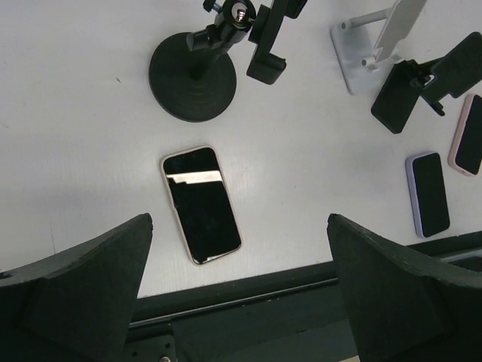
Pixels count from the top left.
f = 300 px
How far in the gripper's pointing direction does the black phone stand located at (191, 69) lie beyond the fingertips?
254 millimeters
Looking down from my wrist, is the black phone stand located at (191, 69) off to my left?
yes
